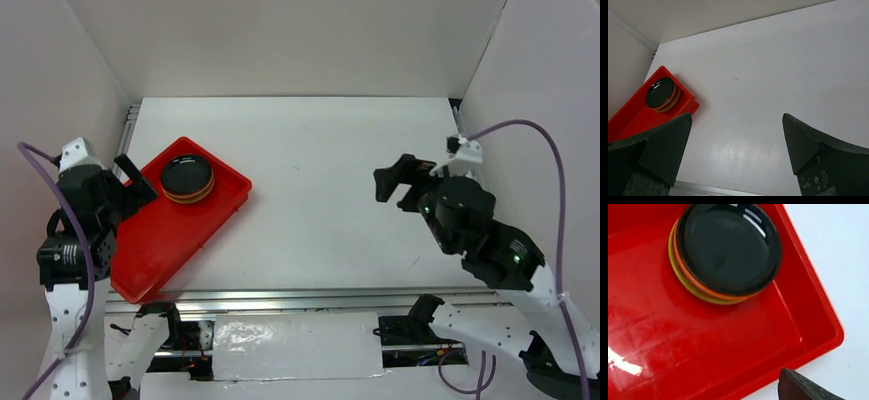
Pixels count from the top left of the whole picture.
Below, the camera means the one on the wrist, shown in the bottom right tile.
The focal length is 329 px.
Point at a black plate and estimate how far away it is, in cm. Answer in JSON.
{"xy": [725, 248], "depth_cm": 43.8}
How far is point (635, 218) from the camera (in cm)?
44.4
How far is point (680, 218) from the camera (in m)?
0.417
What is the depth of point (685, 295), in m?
0.466
